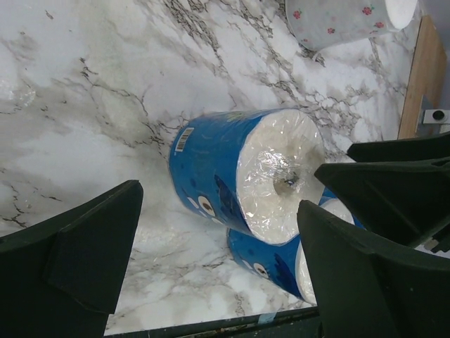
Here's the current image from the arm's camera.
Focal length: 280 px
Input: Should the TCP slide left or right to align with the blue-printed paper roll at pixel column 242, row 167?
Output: Right
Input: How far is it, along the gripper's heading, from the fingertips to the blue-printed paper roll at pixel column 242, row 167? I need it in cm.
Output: Roughly 4.3 cm
